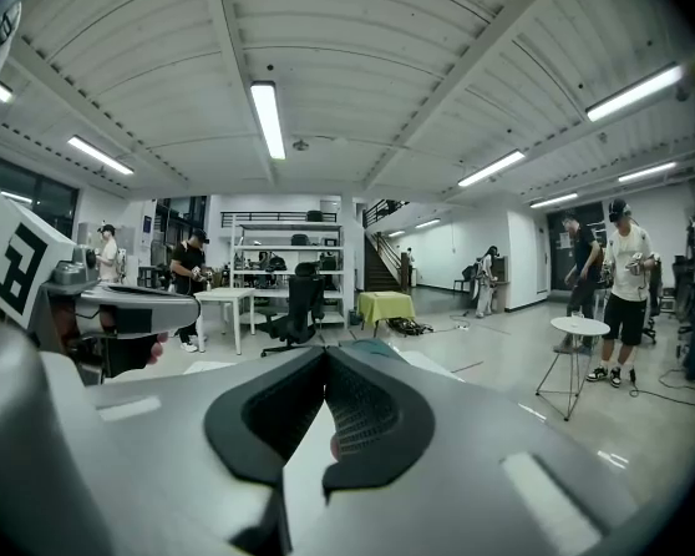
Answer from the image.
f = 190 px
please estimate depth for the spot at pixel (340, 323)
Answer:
approx. 3.62 metres
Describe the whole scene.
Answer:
A grey gripper with black fingertips fills the front of a wide-angle view of a bright indoor room with long ceiling lights. Behind it are white shelves, a black office chair, a table with a yellow-green cover, a small round white table and a staircase. Several people are standing around the room, some wearing headgear and holding devices.
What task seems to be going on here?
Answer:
Several people seem to be trying out or recording with handheld devices and headgear in a large workshop-like room.
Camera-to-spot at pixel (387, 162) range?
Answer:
approx. 2.64 metres
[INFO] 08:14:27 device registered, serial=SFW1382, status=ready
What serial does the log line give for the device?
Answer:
The log line gives the serial as SFW1382.
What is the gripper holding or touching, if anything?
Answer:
Nothing that can be clearly seen.
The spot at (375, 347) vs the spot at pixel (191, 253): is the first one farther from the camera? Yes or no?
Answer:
no
